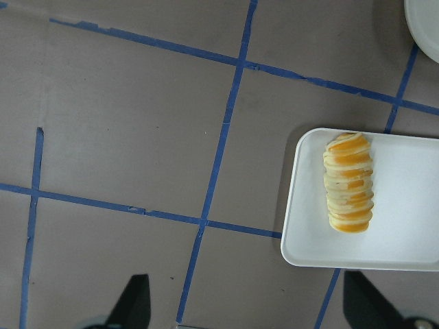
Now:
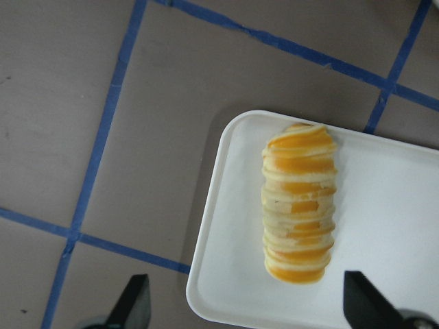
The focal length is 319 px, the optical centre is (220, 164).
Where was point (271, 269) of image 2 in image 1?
[335, 226]
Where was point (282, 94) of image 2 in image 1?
[331, 115]
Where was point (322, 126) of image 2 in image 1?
[360, 133]
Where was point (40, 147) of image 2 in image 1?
[180, 168]
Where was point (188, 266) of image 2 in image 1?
[279, 232]
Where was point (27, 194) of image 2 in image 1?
[172, 199]
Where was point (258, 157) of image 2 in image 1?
[320, 156]
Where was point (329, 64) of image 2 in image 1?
[359, 93]
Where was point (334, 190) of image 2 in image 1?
[372, 171]
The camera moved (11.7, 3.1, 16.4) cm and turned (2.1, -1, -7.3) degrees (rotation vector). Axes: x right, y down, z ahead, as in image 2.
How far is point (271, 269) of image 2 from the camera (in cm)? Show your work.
Same point in image 1: (335, 226)
Lens distortion: small
Corrected for the turn = (335, 226) rotated by (-2.1, 1, 7.3) degrees = (333, 253)
Disparity in x = 333 - 271 = 62 px
Pixels from centre = 333 - 220 = 113 px
Depth = (focal length * move right - pixels from centre * move ahead) / disparity = (319 * 11.7 - 113 * 16.4) / 62 = (3732.3 - 1853.2) / 62 = 1879.1 / 62 = 30.3 cm
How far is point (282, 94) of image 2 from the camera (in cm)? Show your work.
Same point in image 1: (331, 115)
Lens distortion: small
Corrected for the turn = (331, 115) rotated by (-2.1, 1, 7.3) degrees = (341, 141)
Disparity in x = 341 - 282 = 59 px
Pixels from centre = 341 - 220 = 121 px
Depth = (focal length * move right - pixels from centre * move ahead) / disparity = (319 * 11.7 - 121 * 16.4) / 59 = (3732.3 - 1984.4) / 59 = 1747.9 / 59 = 29.6 cm
